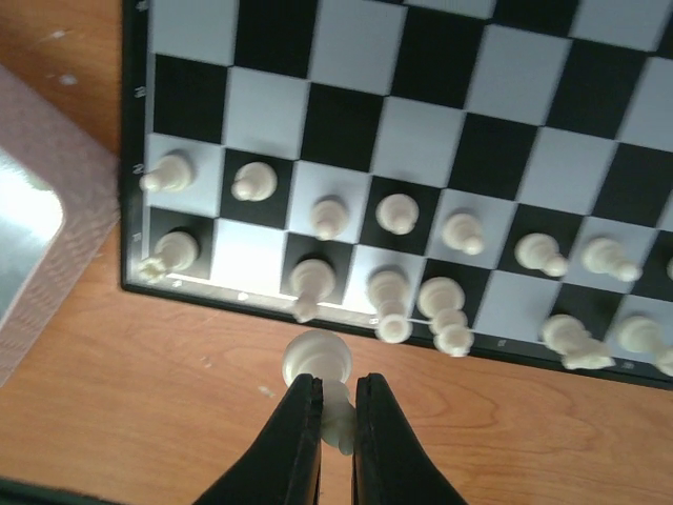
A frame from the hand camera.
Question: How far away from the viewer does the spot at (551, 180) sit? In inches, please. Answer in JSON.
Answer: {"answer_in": 6.7}

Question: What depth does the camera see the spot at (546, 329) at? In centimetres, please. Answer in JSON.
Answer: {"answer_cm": 19.0}

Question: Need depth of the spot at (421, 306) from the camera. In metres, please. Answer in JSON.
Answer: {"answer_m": 0.187}

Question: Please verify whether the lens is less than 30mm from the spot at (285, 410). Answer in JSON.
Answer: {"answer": false}

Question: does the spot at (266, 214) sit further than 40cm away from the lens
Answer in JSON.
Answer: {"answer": false}

